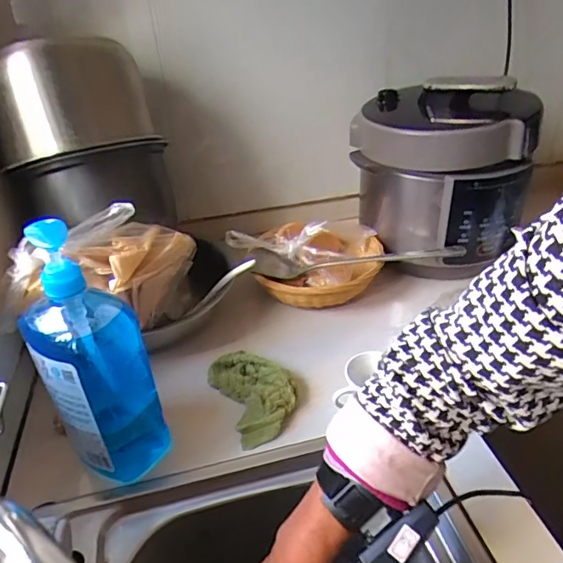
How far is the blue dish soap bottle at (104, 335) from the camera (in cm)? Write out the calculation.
Endpoints: (33, 221), (145, 474)
Physical size ≈ 28.3 cm
Apparent size = √((145 - 33)² + (474 - 221)²) = 277 px
Focal length ≈ 490 px
Distance from the camera = focal length × physical size / apparent size = 490 × 28.3 / 277 = 50.1 cm
